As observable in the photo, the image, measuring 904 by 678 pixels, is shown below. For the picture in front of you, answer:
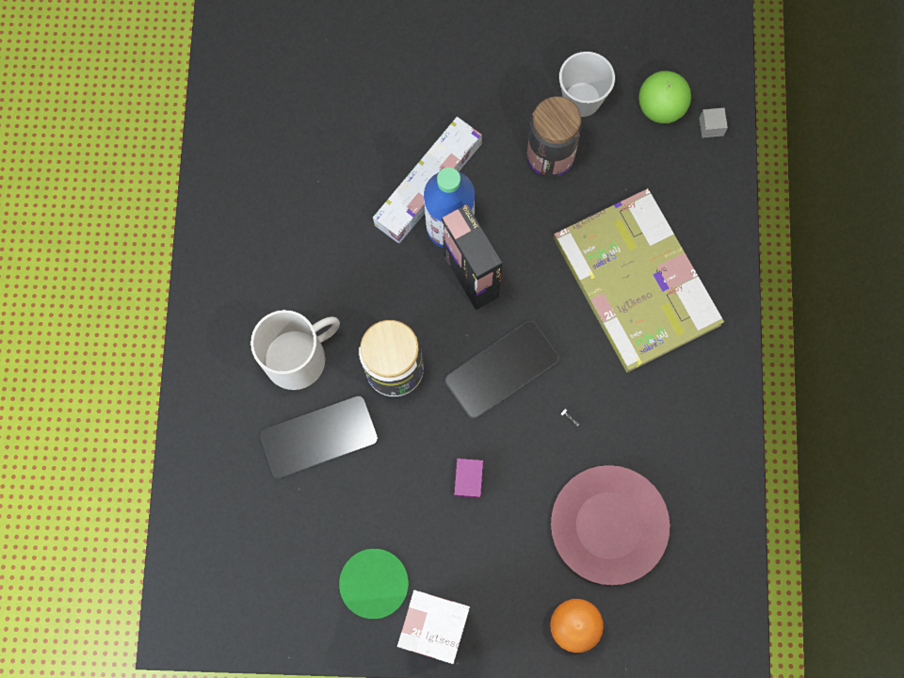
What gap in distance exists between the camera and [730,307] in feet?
5.811

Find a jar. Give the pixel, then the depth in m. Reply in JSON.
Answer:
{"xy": [392, 358], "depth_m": 1.620}

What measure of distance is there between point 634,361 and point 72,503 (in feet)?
4.377

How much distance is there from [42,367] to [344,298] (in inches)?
42.37

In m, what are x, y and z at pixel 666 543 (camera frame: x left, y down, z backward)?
(-0.292, 0.279, -1.676)

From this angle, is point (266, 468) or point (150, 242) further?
point (150, 242)

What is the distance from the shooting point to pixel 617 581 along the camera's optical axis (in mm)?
1666

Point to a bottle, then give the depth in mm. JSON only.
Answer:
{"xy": [445, 200], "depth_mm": 1638}

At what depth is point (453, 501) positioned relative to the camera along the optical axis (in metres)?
1.711

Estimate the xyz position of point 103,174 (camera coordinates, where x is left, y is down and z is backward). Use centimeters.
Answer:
(76.0, -35.8, -268.4)

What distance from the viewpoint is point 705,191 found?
181.2cm

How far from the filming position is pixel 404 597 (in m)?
1.677

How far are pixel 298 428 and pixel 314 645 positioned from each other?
0.297 metres

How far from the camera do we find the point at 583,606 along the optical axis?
5.320 ft

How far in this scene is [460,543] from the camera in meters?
1.697

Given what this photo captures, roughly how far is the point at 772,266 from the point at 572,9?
3.144 feet

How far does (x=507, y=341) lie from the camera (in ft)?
5.755

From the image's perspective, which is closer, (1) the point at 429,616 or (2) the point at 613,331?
(1) the point at 429,616

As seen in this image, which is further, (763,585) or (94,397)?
(94,397)
